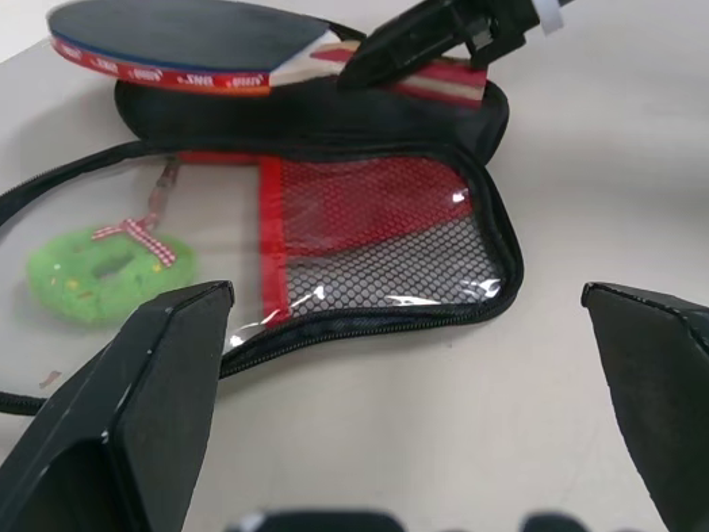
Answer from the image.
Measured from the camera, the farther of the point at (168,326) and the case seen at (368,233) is the case seen at (368,233).
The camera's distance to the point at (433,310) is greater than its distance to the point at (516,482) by 3.7 cm.
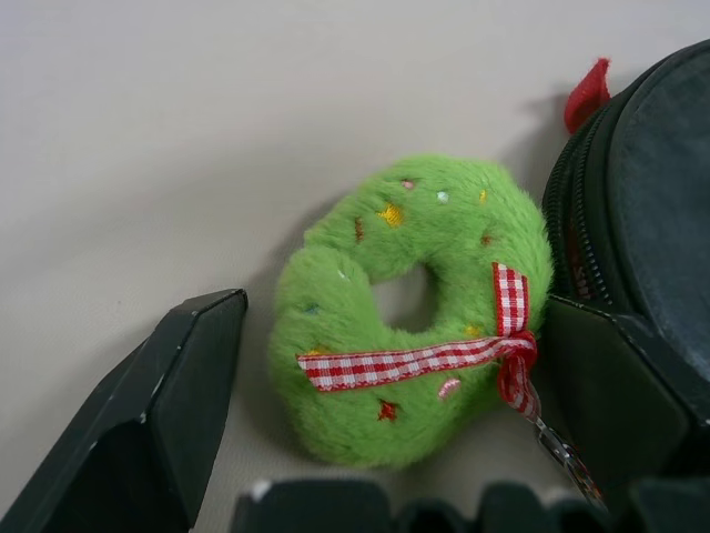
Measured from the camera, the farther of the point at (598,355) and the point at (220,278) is the point at (220,278).
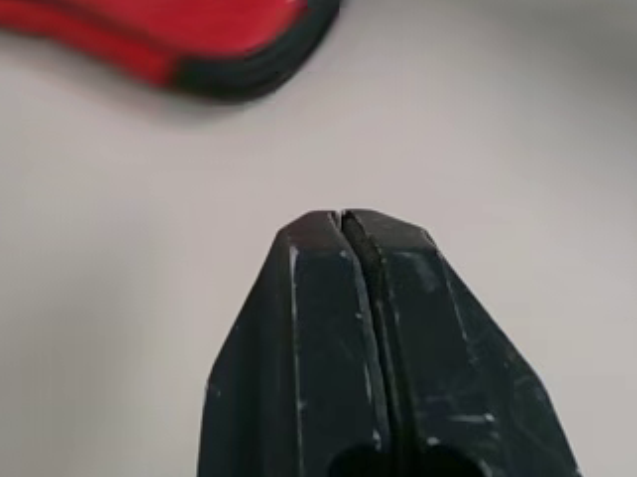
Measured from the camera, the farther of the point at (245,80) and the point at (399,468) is the point at (245,80).
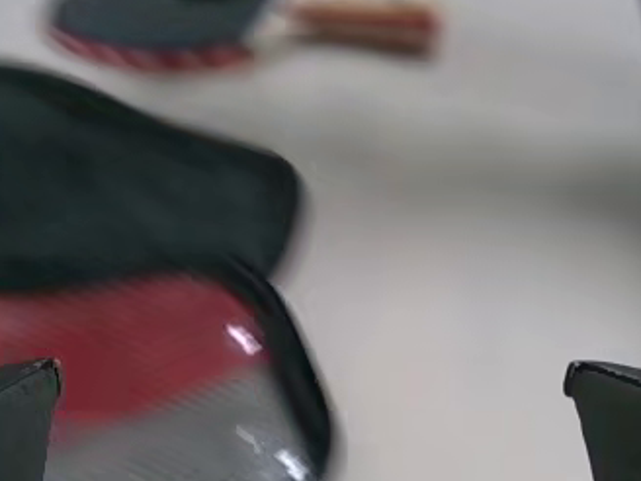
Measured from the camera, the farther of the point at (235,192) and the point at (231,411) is the point at (235,192).
